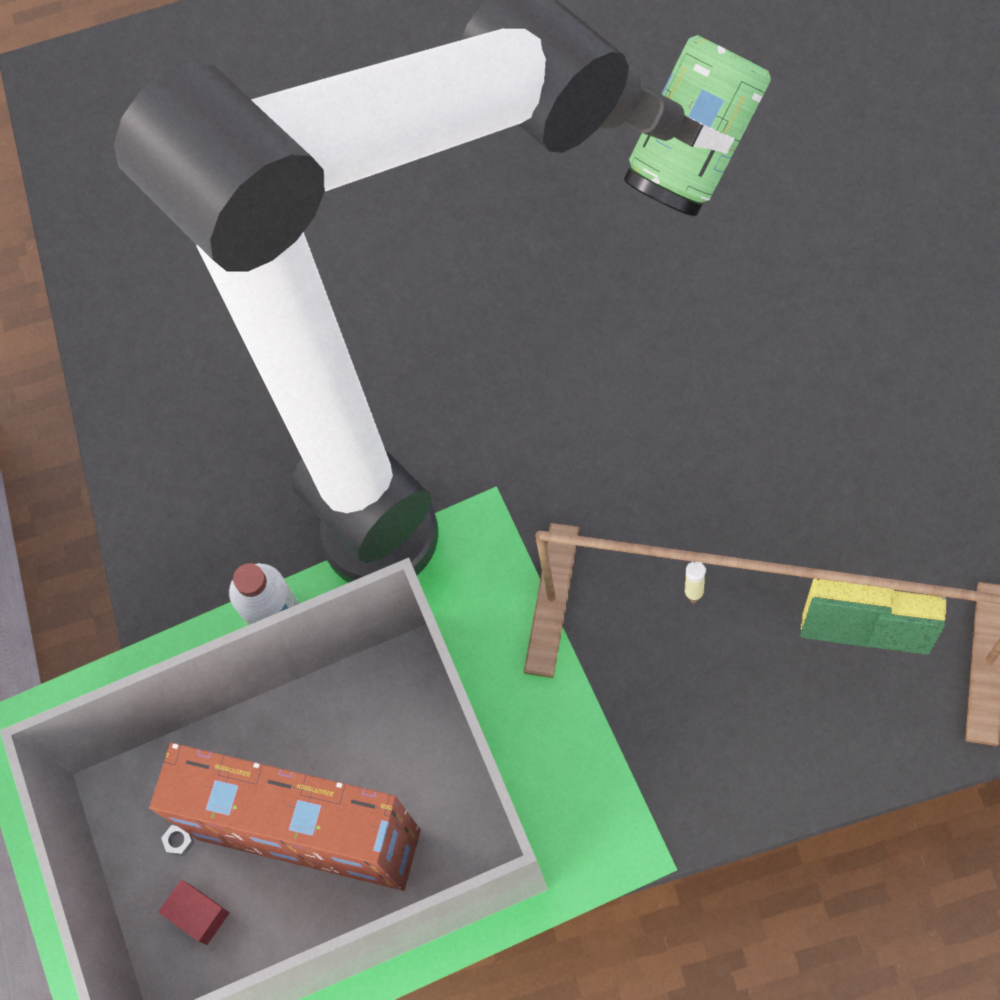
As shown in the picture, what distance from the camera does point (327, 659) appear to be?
62.96 inches

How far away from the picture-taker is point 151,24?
194.1cm

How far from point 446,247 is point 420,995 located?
3.712ft

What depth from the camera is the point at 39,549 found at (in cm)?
263.3

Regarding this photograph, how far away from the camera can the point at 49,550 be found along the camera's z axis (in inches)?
103.55

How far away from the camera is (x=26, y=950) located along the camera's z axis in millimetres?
2114

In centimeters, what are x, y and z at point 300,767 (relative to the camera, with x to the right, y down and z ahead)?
(-19.7, 26.4, 157.9)

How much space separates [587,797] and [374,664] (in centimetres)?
25.2

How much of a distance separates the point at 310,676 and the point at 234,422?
0.993 feet

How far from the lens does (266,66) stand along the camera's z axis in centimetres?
190.3

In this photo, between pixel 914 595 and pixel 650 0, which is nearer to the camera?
pixel 914 595

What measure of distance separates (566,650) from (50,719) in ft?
1.641

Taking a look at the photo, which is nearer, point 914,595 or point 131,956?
point 914,595

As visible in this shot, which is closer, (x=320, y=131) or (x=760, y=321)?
(x=320, y=131)

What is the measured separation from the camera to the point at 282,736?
1.593 m

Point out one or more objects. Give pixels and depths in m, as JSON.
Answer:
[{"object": "block", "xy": [193, 912], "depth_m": 1.503}, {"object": "bottle", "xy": [260, 592], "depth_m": 1.538}]

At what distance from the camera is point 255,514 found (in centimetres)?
168.9

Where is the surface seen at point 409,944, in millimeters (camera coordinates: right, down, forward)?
(-83, 410, 1476)
